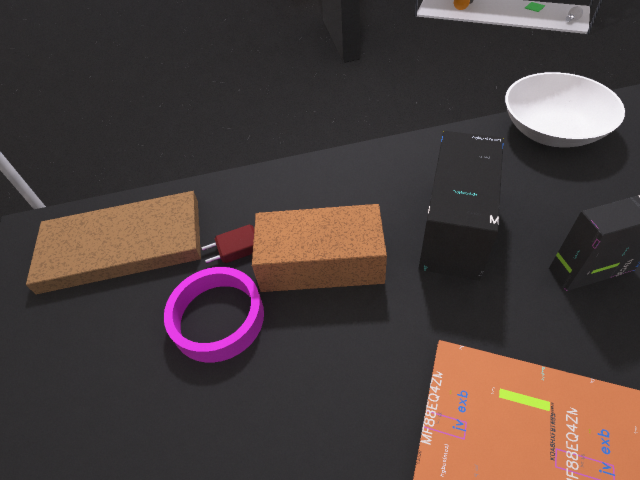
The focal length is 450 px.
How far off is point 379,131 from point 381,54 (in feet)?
1.710

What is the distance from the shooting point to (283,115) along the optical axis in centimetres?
173.0

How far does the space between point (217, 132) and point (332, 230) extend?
1373 millimetres

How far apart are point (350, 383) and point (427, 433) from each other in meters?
0.076

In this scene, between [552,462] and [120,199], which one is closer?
[552,462]

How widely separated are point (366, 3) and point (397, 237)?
2117 millimetres

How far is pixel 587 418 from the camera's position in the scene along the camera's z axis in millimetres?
357

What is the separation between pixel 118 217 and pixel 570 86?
1.953 feet

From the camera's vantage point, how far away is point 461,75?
180.3 centimetres

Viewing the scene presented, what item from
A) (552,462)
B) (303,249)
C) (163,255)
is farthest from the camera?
(163,255)

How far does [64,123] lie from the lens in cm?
180.9

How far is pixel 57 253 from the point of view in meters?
0.492

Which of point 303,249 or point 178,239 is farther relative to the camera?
point 178,239

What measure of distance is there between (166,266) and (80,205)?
0.548 feet

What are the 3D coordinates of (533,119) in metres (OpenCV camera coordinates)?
(0.282, -0.159, 0.594)

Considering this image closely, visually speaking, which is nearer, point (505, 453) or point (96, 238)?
point (505, 453)

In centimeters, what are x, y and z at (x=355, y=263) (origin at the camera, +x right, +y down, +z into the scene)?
(3.4, 2.2, 42.9)

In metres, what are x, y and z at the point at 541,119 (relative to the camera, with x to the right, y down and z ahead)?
(0.292, -0.159, 0.593)

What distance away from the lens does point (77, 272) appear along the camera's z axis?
474mm

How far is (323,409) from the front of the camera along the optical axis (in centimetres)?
38.7

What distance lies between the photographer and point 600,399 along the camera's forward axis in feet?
1.198

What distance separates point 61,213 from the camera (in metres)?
0.559

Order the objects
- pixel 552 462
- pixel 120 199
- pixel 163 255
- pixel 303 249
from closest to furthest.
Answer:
pixel 552 462 < pixel 303 249 < pixel 163 255 < pixel 120 199
